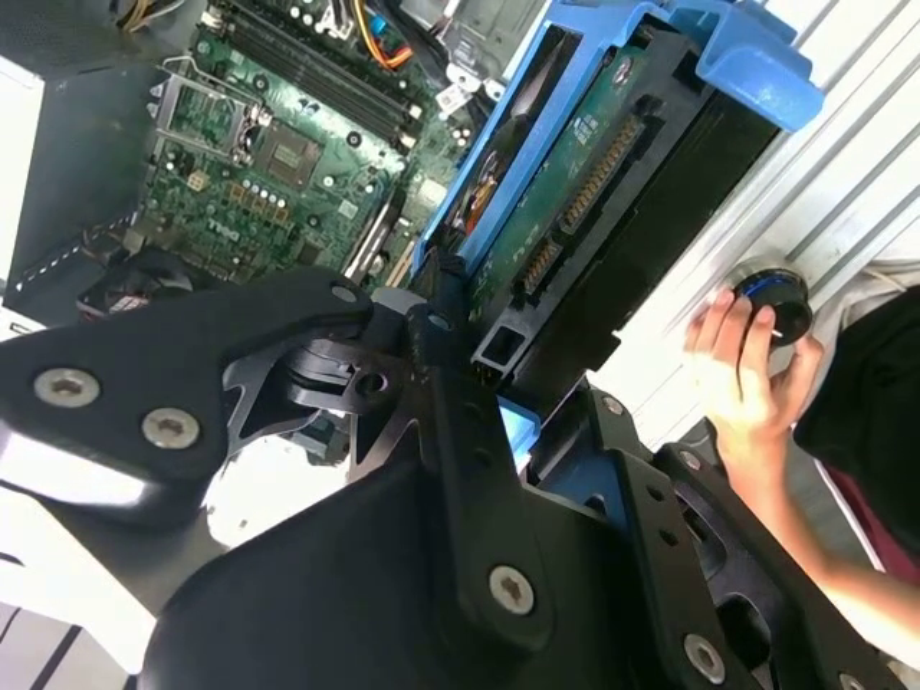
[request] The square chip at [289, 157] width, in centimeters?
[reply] 4.2 cm
